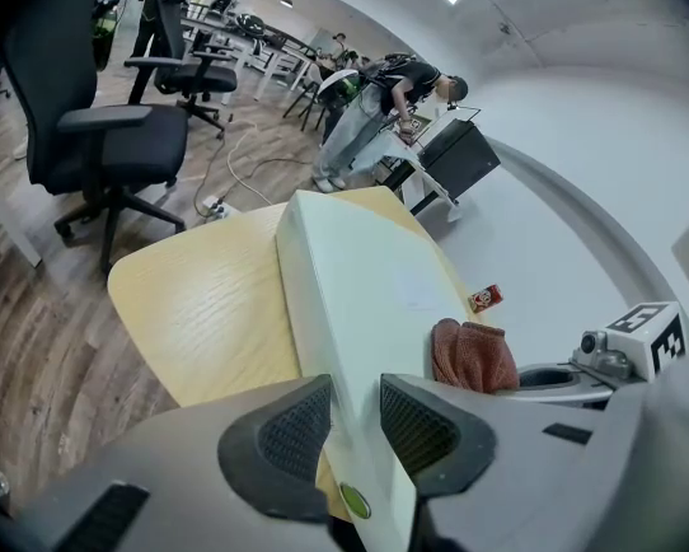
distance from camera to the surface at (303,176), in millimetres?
1640 millimetres
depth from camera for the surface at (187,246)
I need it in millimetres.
141 millimetres
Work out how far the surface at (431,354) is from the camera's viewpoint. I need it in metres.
0.145 metres
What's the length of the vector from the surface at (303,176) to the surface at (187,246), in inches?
69.3 inches
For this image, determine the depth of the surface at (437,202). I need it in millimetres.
1988 millimetres
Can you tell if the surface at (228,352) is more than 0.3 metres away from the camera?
No
